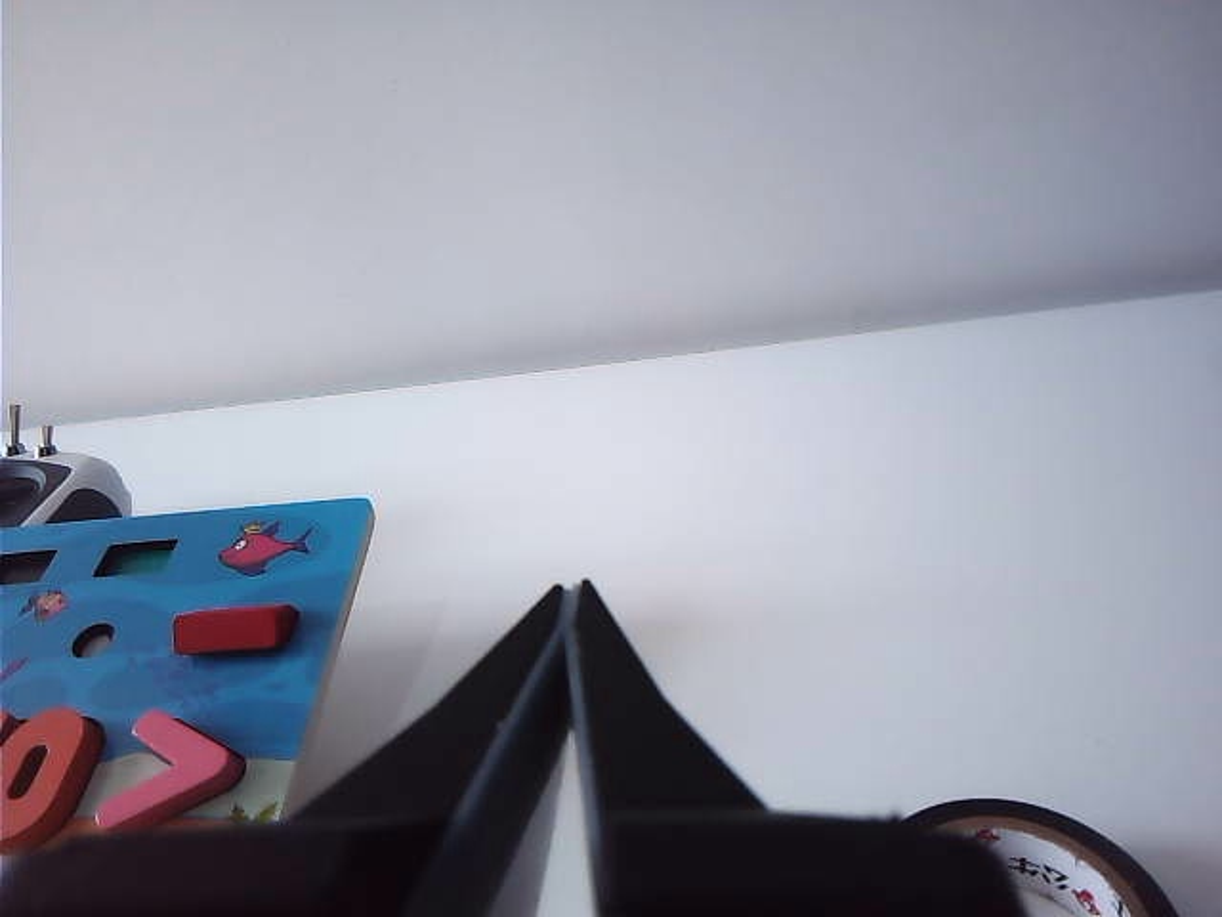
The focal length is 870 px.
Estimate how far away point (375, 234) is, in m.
0.525
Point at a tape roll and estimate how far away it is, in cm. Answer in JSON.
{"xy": [1066, 868], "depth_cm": 18.2}
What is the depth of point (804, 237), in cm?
51.5
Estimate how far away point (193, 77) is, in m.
0.483
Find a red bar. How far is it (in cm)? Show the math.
Pixel: (243, 629)
Endpoints: (175, 632), (295, 625)
Span in pixels = √((295 − 175)² + (632 − 625)²) = 120 px
Actual span ≈ 3.3 cm
Depth = focal length × actual span / span in pixels = 870 × 3.3 / 120 = 23.9 cm
